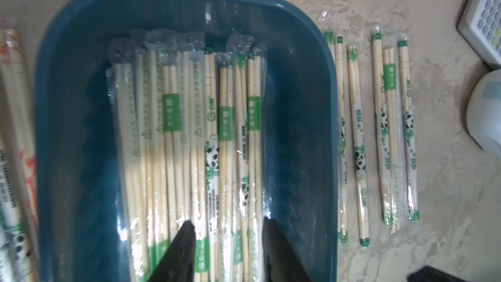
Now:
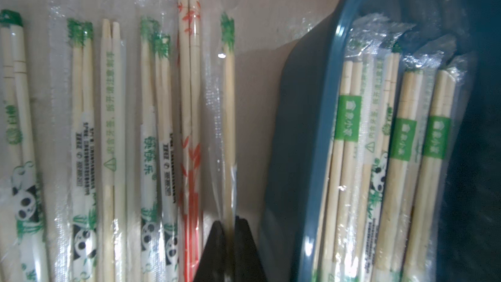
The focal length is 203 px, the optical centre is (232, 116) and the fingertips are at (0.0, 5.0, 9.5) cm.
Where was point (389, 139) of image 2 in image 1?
[217, 124]
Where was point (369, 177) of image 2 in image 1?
[204, 156]
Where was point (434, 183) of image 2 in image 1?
[257, 151]
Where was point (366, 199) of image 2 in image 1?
[204, 175]
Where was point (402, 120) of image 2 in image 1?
[222, 108]
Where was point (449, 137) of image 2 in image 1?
[261, 111]
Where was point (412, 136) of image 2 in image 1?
[233, 119]
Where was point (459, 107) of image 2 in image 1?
[268, 85]
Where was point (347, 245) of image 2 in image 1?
[185, 215]
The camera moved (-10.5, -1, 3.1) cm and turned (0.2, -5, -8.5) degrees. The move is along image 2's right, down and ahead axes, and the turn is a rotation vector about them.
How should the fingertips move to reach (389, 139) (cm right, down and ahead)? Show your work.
Match in image 1: (217, 124)
Lens distortion: small
Corrected for the turn = (217, 124) rotated by (-0.2, 5, 8.5) degrees = (234, 124)
Shift in x = 234 − 389 = -155 px
Pixels from centre = 234 − 232 = 2 px
Depth = (focal length × move right − pixels from centre × move ahead) ÷ shift = (203 × (-10.5) − 2 × 3.1) ÷ (-155) = (-2131.5 − 6.2) ÷ (-155) = -2137.7 ÷ (-155) = 13.8 cm
Right of the camera = (x − centre x) × depth ÷ focal length = (389 − 232) × 13.8 ÷ 203 = 10.7 cm
Down from the camera = (y − centre y) × depth ÷ focal length = (139 − 116) × 13.8 ÷ 203 = 1.6 cm
Offset = (right, down, depth) − fingertips = (10.7, 1.6, 13.8) − (0.0, 5.0, 9.5) = (10.7, -3.4, 4.3) cm
If I closed now, would that point be between the fingertips? no
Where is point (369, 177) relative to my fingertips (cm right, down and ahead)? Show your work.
Match in image 1: (204, 156)
Lens distortion: small
Corrected for the turn = (204, 156) rotated by (-0.2, 5, 8.5) degrees = (216, 153)
Shift in x = 216 − 369 = -153 px
Pixels from centre = 216 − 232 = -16 px
Depth = (focal length × move right − pixels from centre × move ahead) ÷ shift = (203 × (-10.5) − (-16) × 3.1) ÷ (-153) = (-2131.5 − (-49.6)) ÷ (-153) = -2081.9 ÷ (-153) = 13.6 cm
Right of the camera ≈ 9.3 cm
Down from the camera ≈ 3.8 cm
Offset = (right, down, depth) − fingertips = (9.3, 3.8, 13.6) − (0.0, 5.0, 9.5) = (9.3, -1.2, 4.1) cm
If I closed now, would that point be between the fingertips? no
